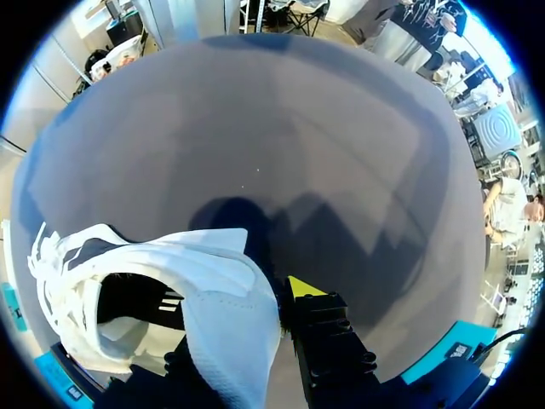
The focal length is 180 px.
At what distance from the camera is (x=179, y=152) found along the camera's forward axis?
0.159 m

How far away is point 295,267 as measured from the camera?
15.6 centimetres

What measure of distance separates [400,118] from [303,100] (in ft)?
0.572

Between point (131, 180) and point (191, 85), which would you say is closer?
point (131, 180)

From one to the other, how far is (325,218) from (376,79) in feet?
0.922

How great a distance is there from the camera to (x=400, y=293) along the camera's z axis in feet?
0.541

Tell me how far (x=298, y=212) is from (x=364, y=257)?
8.6 cm

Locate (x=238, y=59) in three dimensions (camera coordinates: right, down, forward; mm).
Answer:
(-47, -211, 187)

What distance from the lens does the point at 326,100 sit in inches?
7.48

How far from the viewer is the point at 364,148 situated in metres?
0.185

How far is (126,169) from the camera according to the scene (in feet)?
0.490

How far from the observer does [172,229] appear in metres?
0.148

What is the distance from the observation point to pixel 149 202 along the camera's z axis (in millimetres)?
149

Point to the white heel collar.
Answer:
[228,295]

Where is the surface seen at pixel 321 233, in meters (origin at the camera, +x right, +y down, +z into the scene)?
(0.047, 0.023, 0.164)

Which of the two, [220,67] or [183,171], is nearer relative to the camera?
[183,171]

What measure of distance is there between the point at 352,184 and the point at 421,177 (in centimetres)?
14.2
